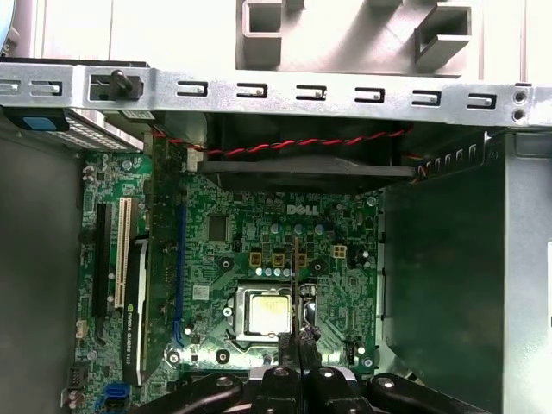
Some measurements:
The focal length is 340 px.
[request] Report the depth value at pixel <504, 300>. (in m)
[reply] 0.142 m
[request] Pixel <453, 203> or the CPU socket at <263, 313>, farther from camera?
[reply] the CPU socket at <263, 313>
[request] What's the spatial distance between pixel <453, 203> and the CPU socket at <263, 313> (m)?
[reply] 0.163 m
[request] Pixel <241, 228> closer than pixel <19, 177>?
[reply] nope
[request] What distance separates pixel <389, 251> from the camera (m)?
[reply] 0.280 m
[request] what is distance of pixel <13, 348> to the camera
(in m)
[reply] 0.208 m
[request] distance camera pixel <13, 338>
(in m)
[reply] 0.207 m
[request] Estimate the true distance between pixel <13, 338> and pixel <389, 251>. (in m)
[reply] 0.268 m
